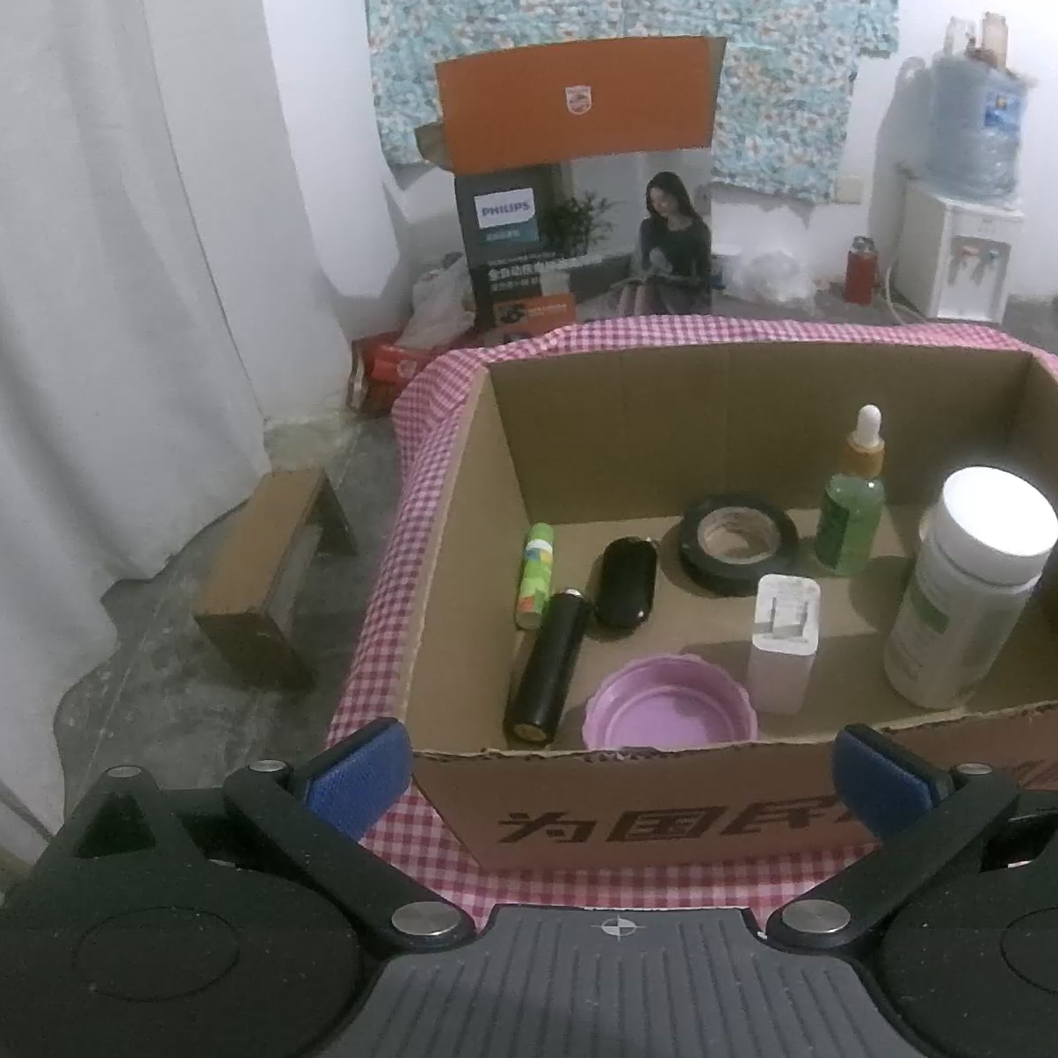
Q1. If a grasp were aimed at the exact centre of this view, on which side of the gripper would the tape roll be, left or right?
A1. Right.

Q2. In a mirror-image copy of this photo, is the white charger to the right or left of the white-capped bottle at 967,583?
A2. Right.

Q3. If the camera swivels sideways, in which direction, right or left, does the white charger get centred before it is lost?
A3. Right.

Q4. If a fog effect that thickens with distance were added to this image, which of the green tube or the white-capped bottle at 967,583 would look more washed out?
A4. The green tube.

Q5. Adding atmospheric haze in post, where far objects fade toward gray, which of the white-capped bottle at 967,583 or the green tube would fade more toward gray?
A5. The green tube.

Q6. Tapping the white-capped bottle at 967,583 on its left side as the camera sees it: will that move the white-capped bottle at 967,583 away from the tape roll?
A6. Yes.

